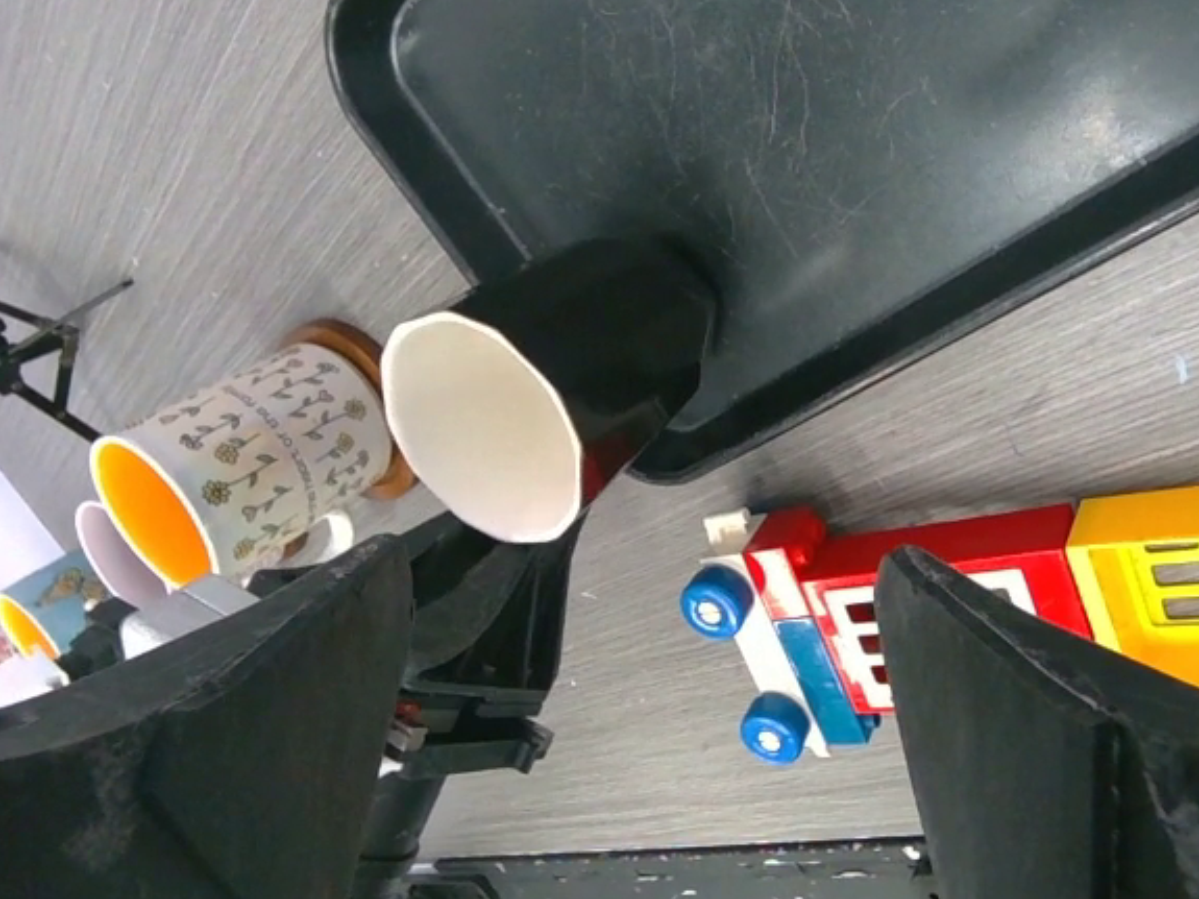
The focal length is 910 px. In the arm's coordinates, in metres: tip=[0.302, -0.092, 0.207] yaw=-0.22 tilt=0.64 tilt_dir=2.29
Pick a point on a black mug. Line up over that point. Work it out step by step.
Black mug: at (539, 378)
Spot straight below the gripper: (957, 245)
Offset right in the image ≈ -0.094 m
Offset up in the image ≈ -0.029 m
Image right, in the arm's axes = (cos(yaw), sin(yaw)) = (cos(-0.22), sin(-0.22)) = (0.976, -0.218)
Image up, in the arm's axes = (-sin(yaw), cos(yaw)) = (0.218, 0.976)
Move = offset right · image right + offset up · image up = -0.094 · (0.976, -0.218) + (-0.029) · (0.218, 0.976) = (-0.098, -0.008) m
Target = tip + move = (0.302, -0.092) + (-0.098, -0.008) = (0.204, -0.100) m
Distance to move = √((-0.098)² + (-0.008)²) = 0.098 m
Lined up already (within 0.02 m)? 0.098 ≥ 0.02, so no
